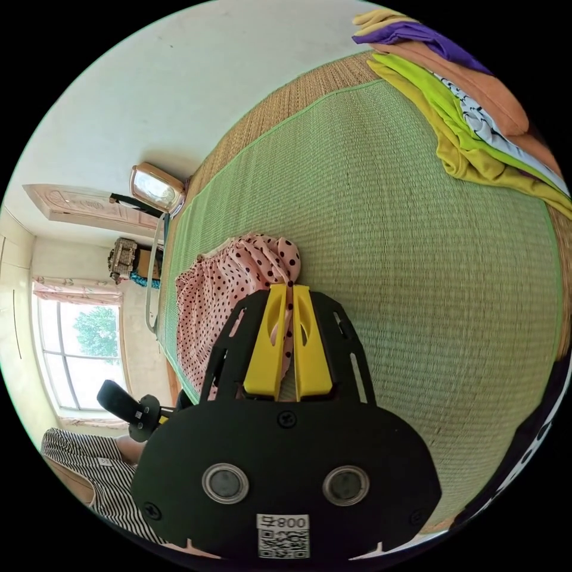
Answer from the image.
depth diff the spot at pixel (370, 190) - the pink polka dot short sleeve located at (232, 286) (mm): -140
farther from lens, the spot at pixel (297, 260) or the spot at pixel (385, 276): spot at pixel (297, 260)
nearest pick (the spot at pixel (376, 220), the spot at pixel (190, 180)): spot at pixel (376, 220)
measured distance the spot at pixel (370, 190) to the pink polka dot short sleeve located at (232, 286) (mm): 250
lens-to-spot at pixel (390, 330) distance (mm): 125
